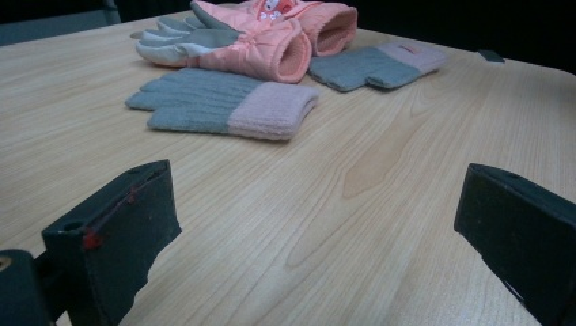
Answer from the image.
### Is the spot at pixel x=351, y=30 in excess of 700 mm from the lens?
no

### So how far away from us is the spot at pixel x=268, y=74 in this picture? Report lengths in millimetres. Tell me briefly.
272 mm or so.

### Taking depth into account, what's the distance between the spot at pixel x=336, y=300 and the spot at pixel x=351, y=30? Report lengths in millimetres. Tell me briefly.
They're about 357 mm apart.

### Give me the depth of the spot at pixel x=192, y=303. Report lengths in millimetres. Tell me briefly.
That's 125 mm.

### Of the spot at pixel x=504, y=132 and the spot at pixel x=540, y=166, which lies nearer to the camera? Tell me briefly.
Looks like the spot at pixel x=540, y=166.

